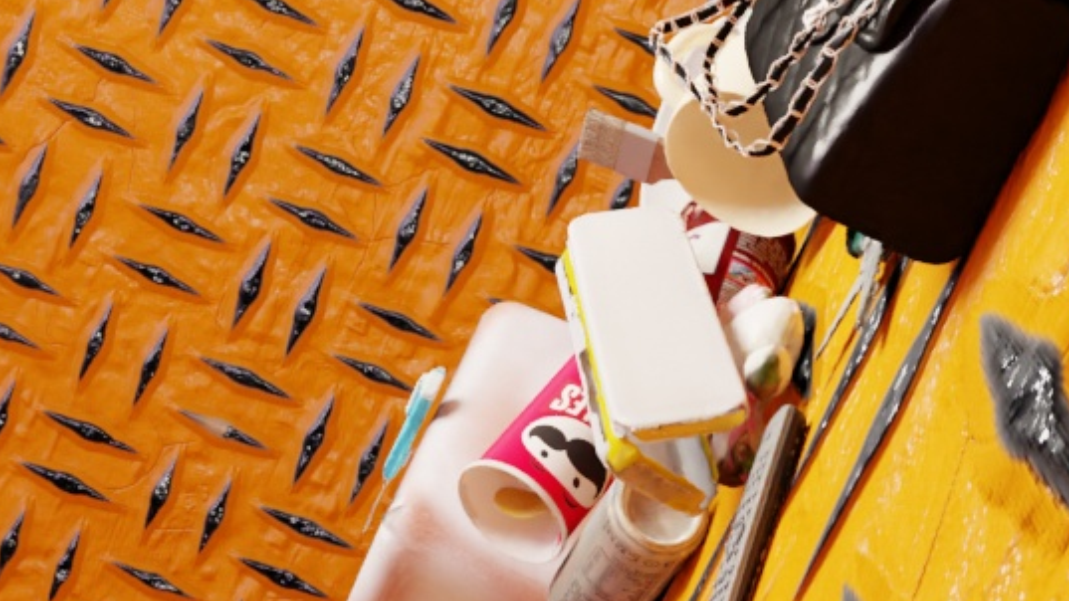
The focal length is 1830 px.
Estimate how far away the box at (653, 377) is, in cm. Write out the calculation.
Opposite edges: (618, 210), (696, 511)
Physical size ~ 15.1 cm
Size in the image = sqrt((696 - 618)**2 + (511 - 210)**2) = 311 px
Depth = focal length * physical size / size in the image = 1830 * 15.1 / 311 = 88.9 cm
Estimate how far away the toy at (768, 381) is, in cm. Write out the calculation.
Opposite edges: (756, 286), (739, 484)
Physical size ~ 9.7 cm
Size in the image = sqrt((756 - 739)**2 + (484 - 286)**2) = 199 px
Depth = focal length * physical size / size in the image = 1830 * 9.7 / 199 = 89.2 cm
